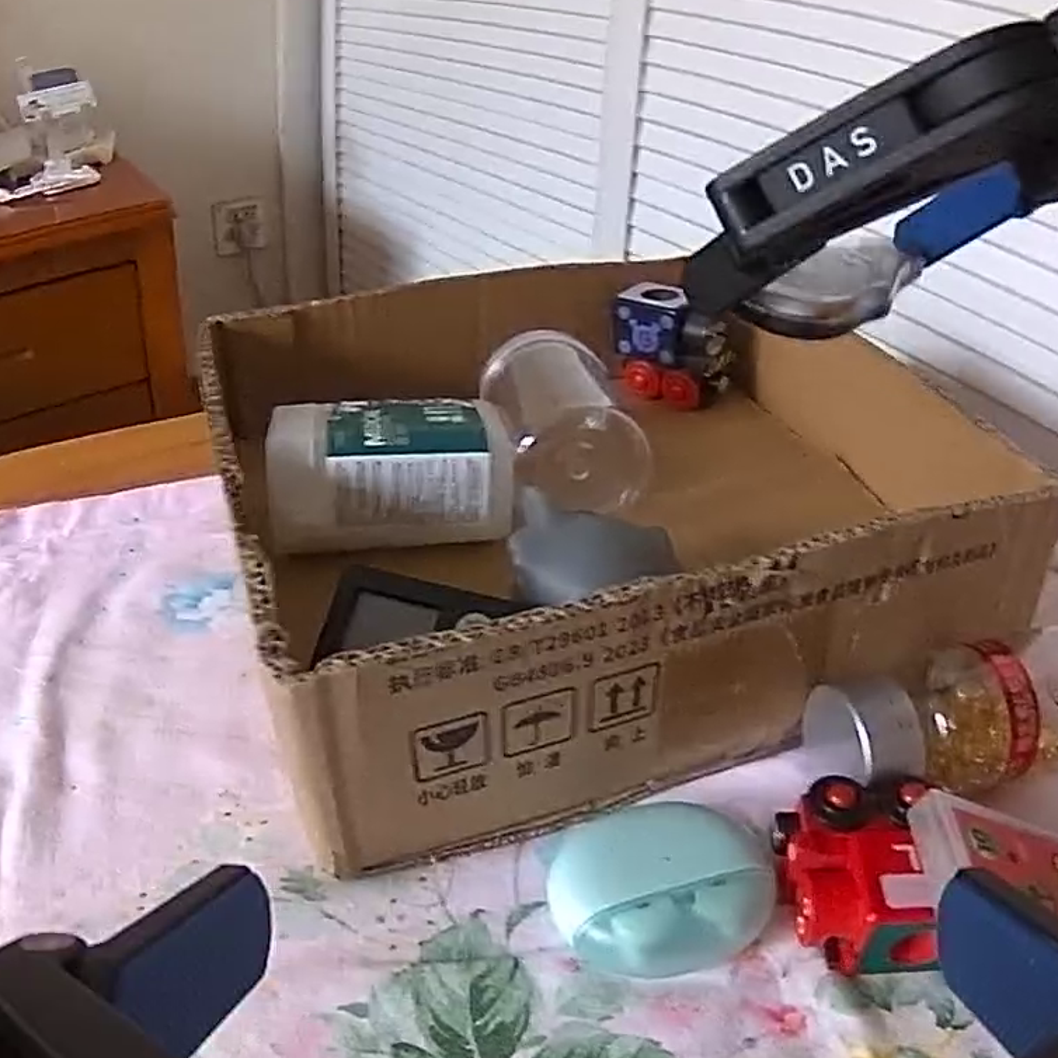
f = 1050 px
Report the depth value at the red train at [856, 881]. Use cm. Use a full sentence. From where the picture was taken, the red train at [856, 881] is about 26.1 centimeters away.
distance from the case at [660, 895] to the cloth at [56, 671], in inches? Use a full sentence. The actual distance between the case at [660, 895] and the cloth at [56, 671] is close to 9.0 inches.
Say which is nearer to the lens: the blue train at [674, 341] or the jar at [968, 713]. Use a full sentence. Comparing the blue train at [674, 341] and the jar at [968, 713], the smaller distance from the camera belongs to the jar.
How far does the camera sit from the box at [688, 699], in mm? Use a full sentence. The distance from the camera to the box at [688, 699] is 291 millimeters.
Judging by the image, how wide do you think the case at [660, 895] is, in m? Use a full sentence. The physical width of the case at [660, 895] comes out to 0.061 meters.
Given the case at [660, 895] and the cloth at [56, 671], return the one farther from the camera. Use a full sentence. In terms of distance to the camera, between the case at [660, 895] and the cloth at [56, 671] the larger belongs to the cloth.
